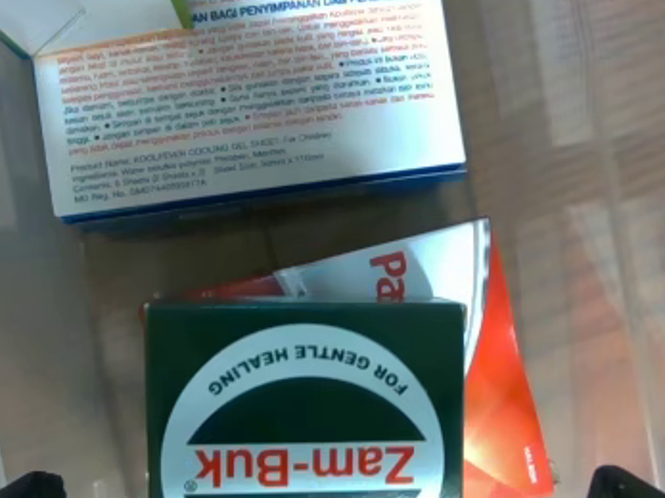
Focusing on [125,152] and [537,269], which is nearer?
[125,152]

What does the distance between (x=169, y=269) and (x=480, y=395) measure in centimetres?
9.1

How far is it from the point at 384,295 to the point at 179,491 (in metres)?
0.063

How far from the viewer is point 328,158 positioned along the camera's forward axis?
14.9 cm

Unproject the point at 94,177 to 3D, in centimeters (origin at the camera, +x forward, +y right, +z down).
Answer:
(14.3, -5.5, -1.7)

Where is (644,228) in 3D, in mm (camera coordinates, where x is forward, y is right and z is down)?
(191, 94, -6)

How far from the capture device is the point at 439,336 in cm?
12.4

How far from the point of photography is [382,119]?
0.151 m

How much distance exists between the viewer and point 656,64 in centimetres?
19.5

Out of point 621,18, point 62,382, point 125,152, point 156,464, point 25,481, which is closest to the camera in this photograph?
point 25,481

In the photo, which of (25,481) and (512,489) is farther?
(512,489)

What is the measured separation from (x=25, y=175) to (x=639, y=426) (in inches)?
7.66

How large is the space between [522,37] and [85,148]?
0.425 feet

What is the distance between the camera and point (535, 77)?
0.626 ft

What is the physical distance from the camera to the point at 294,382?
0.120 metres

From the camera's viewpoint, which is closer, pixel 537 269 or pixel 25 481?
pixel 25 481

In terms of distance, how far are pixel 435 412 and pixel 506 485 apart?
0.142ft

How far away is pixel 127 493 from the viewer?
171mm

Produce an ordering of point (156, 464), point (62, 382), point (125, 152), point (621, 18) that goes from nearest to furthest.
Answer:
point (156, 464)
point (125, 152)
point (62, 382)
point (621, 18)

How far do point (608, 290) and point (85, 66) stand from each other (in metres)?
0.157

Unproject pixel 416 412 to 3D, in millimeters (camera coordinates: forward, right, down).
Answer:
(122, 17, 32)

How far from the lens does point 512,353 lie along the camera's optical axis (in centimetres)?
15.0

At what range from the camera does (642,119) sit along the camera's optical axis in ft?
0.635
